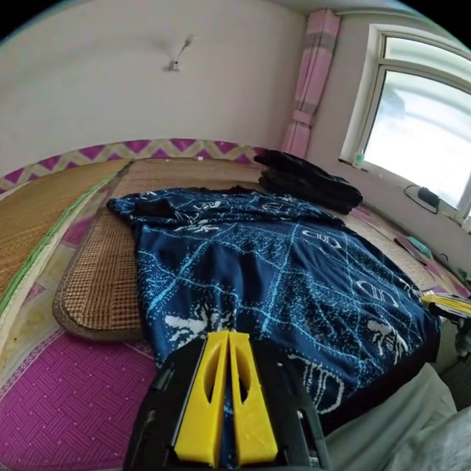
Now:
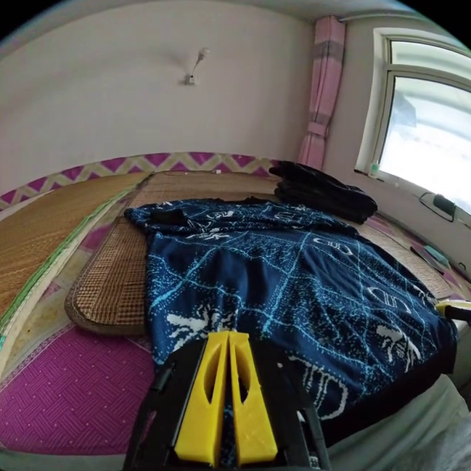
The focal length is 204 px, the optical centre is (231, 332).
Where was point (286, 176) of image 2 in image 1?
[272, 166]
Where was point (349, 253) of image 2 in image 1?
[337, 246]
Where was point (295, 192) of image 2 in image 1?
[281, 182]
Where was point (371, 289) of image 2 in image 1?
[359, 282]
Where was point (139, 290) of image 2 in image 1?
[131, 289]
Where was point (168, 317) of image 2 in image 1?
[166, 319]
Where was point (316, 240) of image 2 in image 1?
[305, 233]
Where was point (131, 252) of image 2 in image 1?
[118, 247]
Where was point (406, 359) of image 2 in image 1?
[395, 352]
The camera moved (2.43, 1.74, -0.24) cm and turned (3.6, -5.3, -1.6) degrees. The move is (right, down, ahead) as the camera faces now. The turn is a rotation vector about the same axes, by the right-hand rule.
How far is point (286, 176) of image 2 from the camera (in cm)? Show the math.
Match in image 1: (272, 166)
Lens distortion: too large to triangulate
Depth ≈ 84.5 cm
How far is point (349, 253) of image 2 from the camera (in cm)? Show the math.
Match in image 1: (337, 246)
Lens distortion: too large to triangulate
Depth ≈ 47.7 cm
